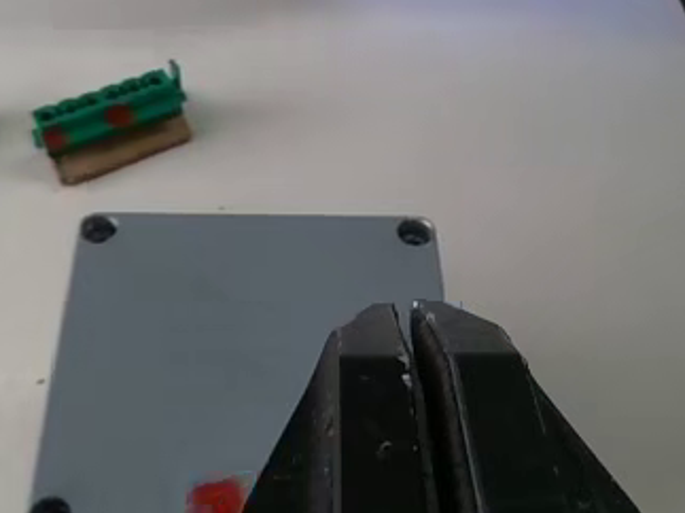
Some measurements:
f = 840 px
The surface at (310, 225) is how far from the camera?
That's 0.182 meters.
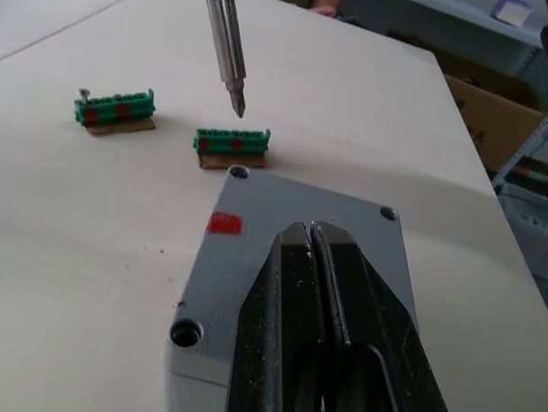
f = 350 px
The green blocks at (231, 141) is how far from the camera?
That's 0.224 meters.
